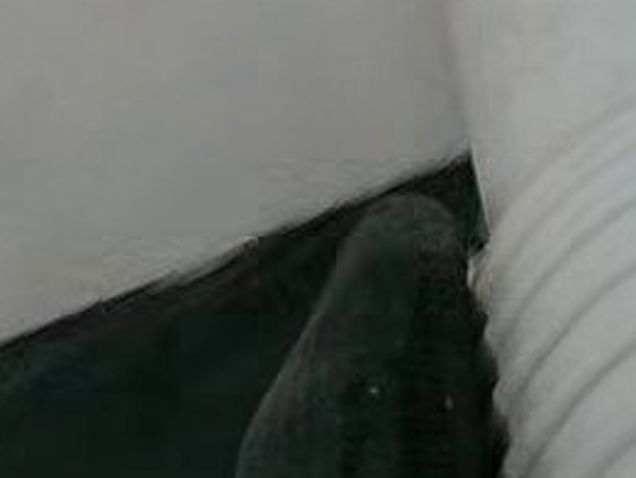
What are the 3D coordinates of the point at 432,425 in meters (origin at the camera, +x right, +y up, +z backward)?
(0.008, -0.013, -0.070)

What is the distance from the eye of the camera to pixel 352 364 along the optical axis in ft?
0.232

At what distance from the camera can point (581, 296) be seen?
0.073m

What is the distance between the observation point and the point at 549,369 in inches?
2.92

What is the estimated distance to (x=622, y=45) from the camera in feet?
0.286

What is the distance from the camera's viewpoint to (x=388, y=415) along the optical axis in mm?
69

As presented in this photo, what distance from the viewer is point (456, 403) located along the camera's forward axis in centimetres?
7.2

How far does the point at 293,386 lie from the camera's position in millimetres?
73

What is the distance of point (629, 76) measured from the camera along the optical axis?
0.081 m

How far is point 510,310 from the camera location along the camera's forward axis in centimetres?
7.6
